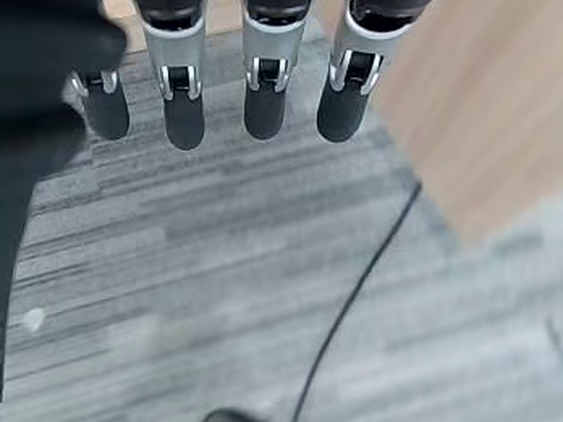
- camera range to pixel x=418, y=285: 68.8cm
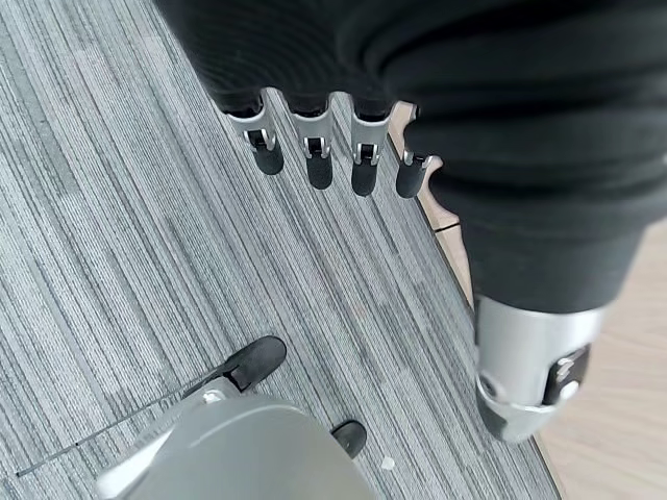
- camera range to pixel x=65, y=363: 50.7cm
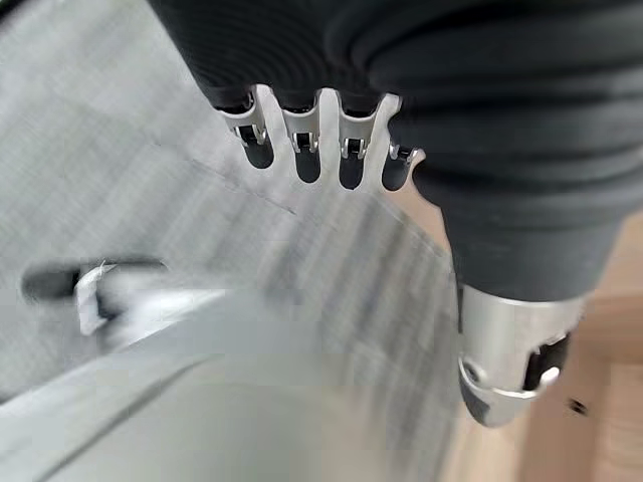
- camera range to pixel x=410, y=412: 66.0cm
